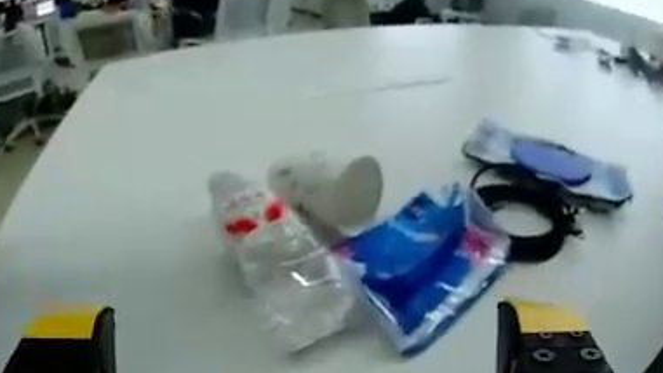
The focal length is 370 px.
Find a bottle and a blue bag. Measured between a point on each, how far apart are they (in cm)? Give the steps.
Bottle: pixel (275, 260), depth ≈ 23.1 cm
Blue bag: pixel (423, 264), depth ≈ 24.3 cm
Difference in the image plane ≈ 10.4 cm
Depth difference = 24.3 − 23.1 = 1.2 cm
Distance = √(difference in the image plane² + depth difference²) = √(10.4² + 1.2²) = 10.5 cm
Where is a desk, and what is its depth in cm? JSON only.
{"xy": [225, 124], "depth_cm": 53.9}
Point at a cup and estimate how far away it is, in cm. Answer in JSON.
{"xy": [331, 190], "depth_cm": 27.5}
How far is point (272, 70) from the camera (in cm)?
77.7
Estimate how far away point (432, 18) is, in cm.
256.0
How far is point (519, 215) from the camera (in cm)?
30.9
